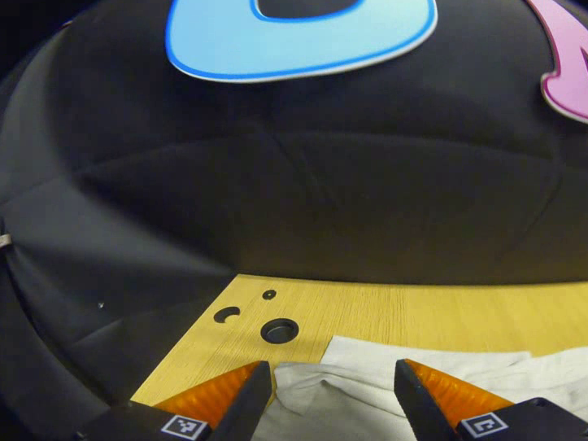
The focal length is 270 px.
What's the distance from my viewpoint to point <201, 241>? Round it.
Answer:
around 44 centimeters
What's the distance from my viewpoint to point <274, 213>? Round it.
Answer:
around 35 centimeters
What's the distance from my viewpoint to point <303, 117>? Round it.
Answer:
around 26 centimeters
What's the distance from my viewpoint to point <375, 113>? Round it.
Answer:
around 23 centimeters
What's the distance from my viewpoint to point <503, 308>? Round it.
Answer:
around 29 centimeters
